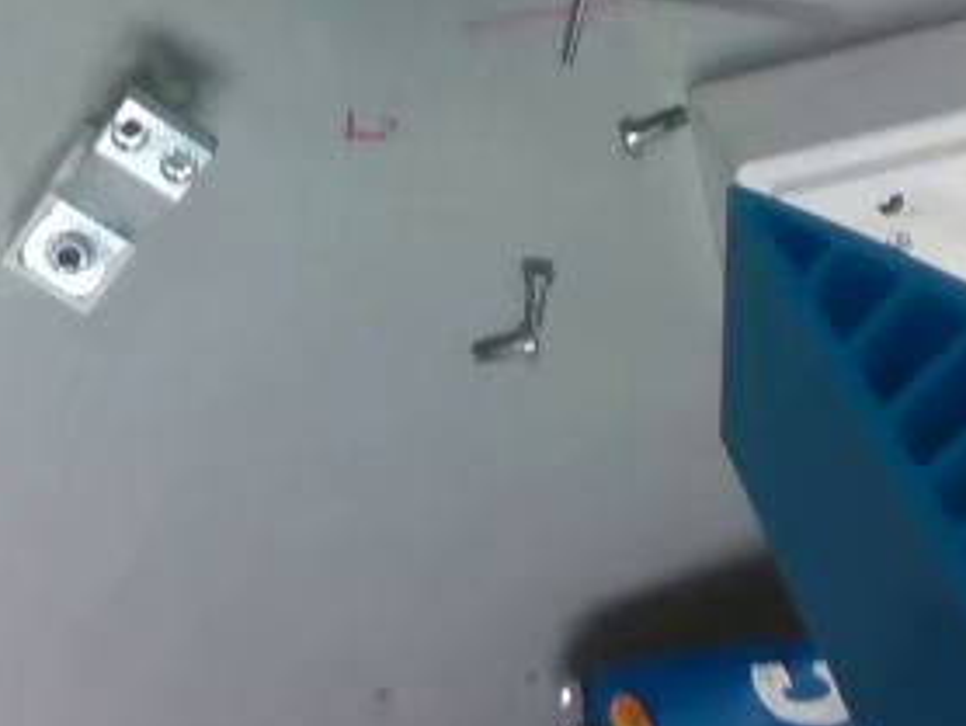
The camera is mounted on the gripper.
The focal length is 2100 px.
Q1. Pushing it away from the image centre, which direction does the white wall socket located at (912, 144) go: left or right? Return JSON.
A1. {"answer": "right"}

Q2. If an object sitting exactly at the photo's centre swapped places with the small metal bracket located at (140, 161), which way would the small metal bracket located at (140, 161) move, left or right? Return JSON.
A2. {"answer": "right"}

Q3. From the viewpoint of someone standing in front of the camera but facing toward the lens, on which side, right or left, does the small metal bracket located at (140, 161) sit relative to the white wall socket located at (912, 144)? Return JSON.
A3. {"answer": "right"}

